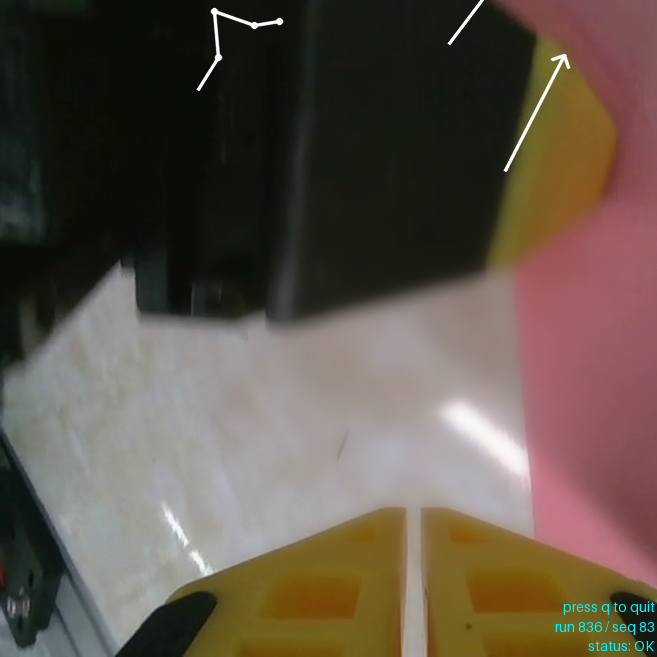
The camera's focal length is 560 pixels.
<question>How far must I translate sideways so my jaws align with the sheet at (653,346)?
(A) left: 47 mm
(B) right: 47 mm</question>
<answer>(B)</answer>
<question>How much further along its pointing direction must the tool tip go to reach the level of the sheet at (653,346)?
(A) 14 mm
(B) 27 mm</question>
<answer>(B)</answer>
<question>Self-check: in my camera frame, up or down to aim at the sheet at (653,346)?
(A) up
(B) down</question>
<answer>(A)</answer>
